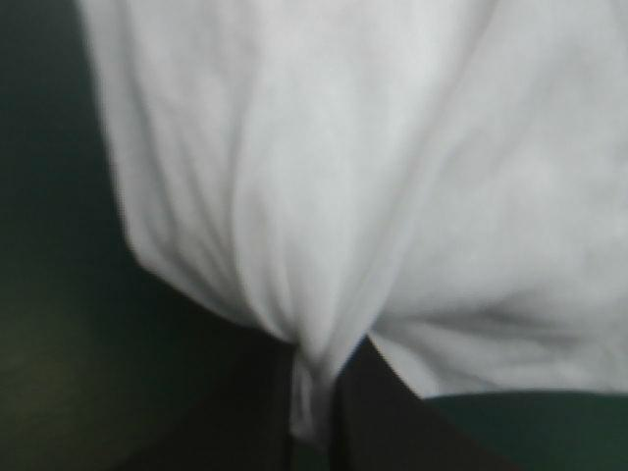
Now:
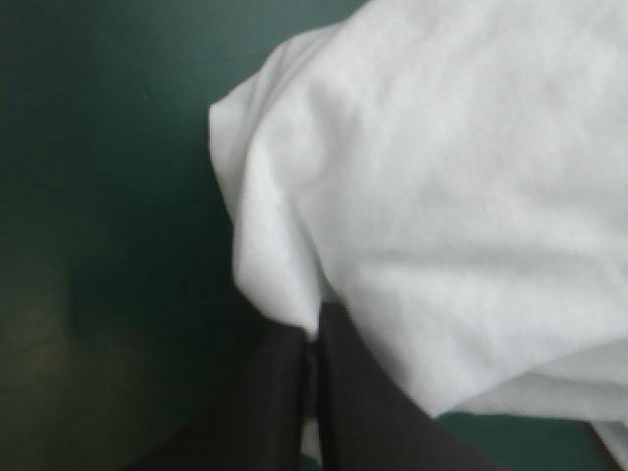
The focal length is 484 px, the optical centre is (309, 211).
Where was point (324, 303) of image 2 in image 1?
moved
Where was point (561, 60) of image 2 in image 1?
out of view
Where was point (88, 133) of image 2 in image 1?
out of view
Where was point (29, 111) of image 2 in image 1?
out of view
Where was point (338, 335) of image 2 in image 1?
on the gripper
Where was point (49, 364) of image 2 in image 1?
out of view
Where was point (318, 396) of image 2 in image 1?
on the gripper
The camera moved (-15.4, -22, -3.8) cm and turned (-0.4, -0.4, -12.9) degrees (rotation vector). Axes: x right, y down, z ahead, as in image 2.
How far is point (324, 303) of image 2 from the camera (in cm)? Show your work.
Same point in image 1: it moved, so can't triangulate
Depth ≈ 11.6 cm
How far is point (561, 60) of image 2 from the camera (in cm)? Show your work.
Same point in image 1: out of view, so can't triangulate
Depth ≈ 13.2 cm
